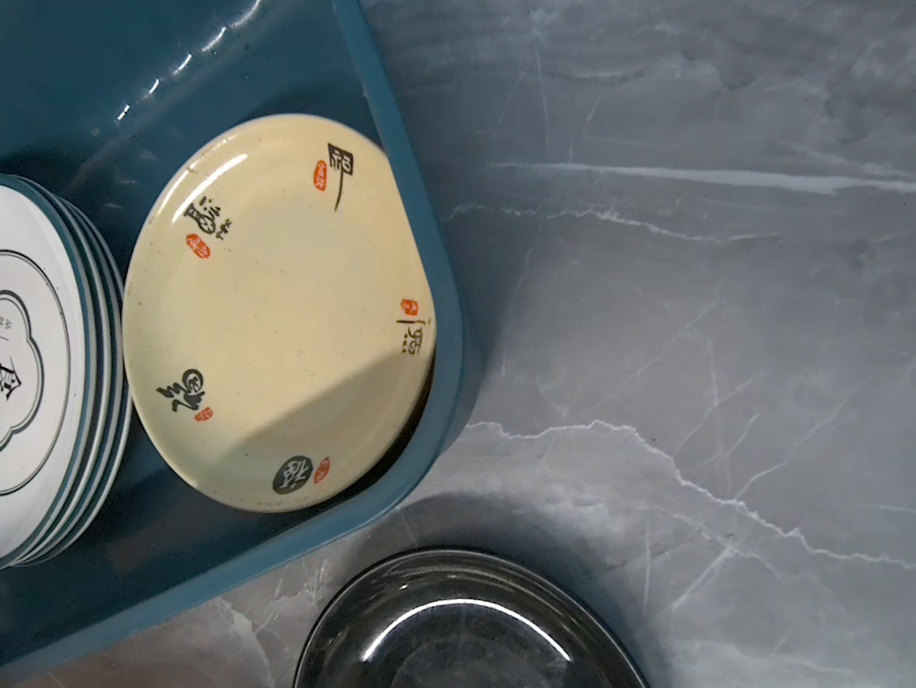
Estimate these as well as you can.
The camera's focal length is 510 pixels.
Prompt: Say someone nudges the blue-grey plastic bin at (77, 71) straight toward the middle of the picture. Would it slide left or right?
Response: Right

Prompt: To tow the top plate at (277, 293) further from the centre of the photo, which side of it should the rope be tied to, right or left?
Response: Left

Prompt: Splitting the image down the middle, would the right piece hold less or more of the blue-grey plastic bin at (77, 71) than the left piece?
Response: Less

